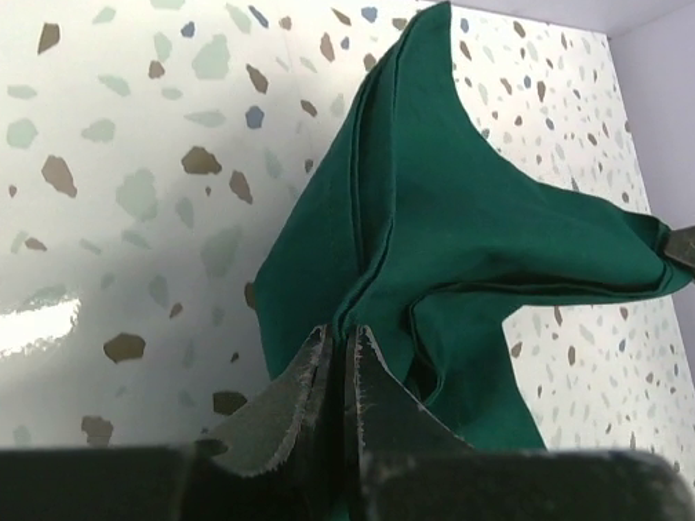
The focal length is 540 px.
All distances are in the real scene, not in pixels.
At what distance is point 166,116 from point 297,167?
0.277ft

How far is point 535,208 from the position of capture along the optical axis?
28.1cm

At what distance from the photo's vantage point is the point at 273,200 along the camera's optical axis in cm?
32.8

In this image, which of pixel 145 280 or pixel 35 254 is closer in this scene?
pixel 35 254

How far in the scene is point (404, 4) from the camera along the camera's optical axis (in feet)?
1.418

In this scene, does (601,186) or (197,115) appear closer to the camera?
(197,115)

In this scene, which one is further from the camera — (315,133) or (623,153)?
(623,153)

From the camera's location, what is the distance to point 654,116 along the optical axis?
2.278ft

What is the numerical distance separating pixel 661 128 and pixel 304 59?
1.844 feet

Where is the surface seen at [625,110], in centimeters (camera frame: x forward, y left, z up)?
(69.2, -37.3, 20.1)

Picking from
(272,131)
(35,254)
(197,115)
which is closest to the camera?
(35,254)

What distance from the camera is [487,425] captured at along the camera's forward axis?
36.6cm

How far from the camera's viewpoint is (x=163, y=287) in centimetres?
28.0

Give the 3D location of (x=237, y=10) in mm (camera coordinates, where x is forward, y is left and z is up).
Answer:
(331, 68, 155)

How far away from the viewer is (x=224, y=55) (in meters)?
0.320

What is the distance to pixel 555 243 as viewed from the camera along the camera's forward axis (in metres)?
0.268

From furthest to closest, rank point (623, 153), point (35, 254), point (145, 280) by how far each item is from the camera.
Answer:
point (623, 153) > point (145, 280) > point (35, 254)

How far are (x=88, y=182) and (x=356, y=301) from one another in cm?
17.8

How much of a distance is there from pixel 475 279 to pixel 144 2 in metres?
0.233

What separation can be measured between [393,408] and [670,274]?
0.815 feet

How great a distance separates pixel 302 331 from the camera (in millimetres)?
178

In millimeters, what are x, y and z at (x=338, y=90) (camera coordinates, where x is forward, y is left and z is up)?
(373, 6, 119)
